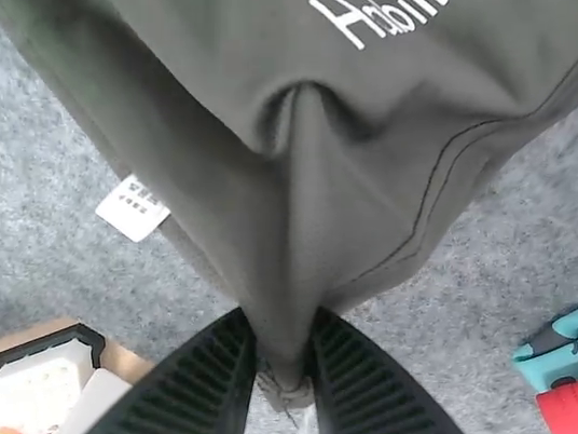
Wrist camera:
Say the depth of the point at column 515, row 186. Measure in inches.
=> Approx. 8 in.
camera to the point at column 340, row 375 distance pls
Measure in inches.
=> Approx. 4 in.
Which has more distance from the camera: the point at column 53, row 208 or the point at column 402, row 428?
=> The point at column 53, row 208.
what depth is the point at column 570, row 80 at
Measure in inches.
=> Approx. 6 in.
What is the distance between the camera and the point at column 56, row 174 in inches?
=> Approx. 9 in.
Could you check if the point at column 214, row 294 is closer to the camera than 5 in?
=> No.
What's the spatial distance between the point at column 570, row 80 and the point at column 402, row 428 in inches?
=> Approx. 5 in.
